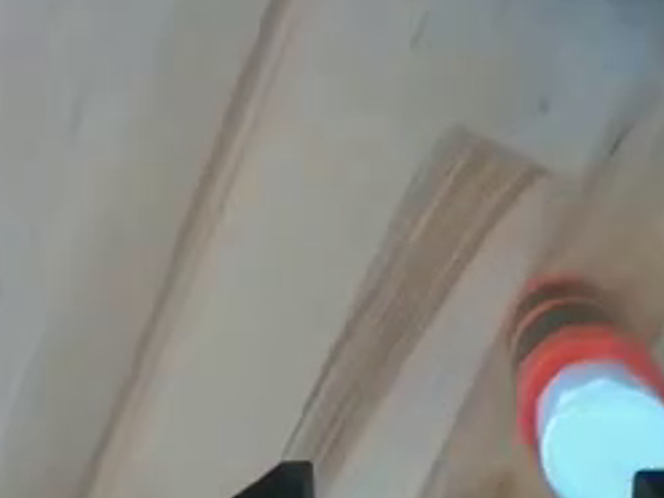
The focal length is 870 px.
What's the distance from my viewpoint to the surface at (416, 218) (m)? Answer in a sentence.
Seen from the camera, the surface at (416, 218) lies at a depth of 0.261 m.
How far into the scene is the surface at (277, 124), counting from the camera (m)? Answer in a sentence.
The surface at (277, 124) has a depth from the camera of 0.264 m.
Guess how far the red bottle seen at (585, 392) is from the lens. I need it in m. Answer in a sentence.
The estimated depth of the red bottle seen at (585, 392) from the camera is 0.165 m.
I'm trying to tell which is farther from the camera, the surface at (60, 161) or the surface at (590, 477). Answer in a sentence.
Of the surface at (60, 161) and the surface at (590, 477), the more remote from the camera is the surface at (60, 161).
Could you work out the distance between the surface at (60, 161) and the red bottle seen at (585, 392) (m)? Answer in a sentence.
Going straight from the surface at (60, 161) to the red bottle seen at (585, 392) covers 0.180 m.
